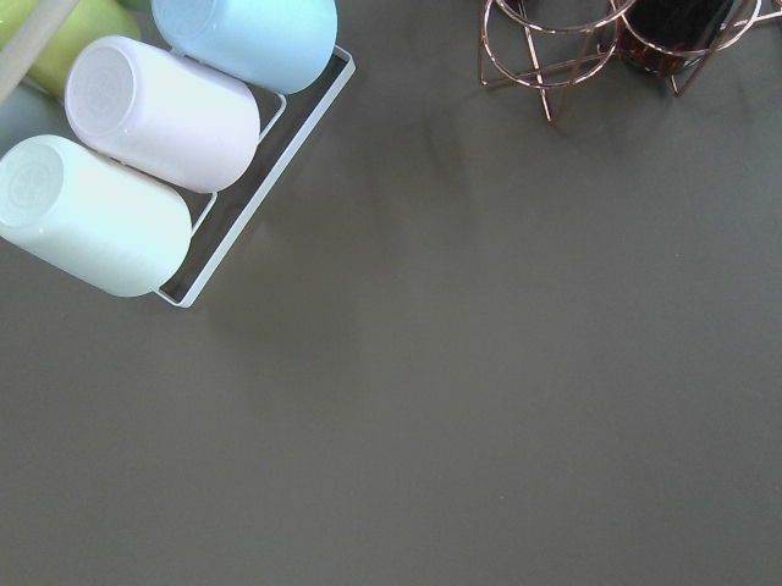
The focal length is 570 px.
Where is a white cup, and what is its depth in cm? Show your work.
Position in the image: (113, 226)
Edges: (63, 269), (114, 162)
Size in pixels = √((114 − 63)² + (269 − 162)²) = 119 px
Real size ≈ 6.4 cm
Depth = focal length × real size / size in pixels = 570 × 6.4 / 119 = 30.7 cm
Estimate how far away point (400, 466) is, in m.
0.39
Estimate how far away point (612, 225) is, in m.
0.40
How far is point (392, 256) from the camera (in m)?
0.41
